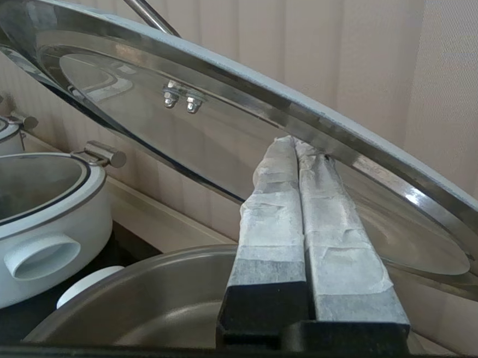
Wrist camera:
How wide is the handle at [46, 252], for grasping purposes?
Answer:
5.0 centimetres, roughly.
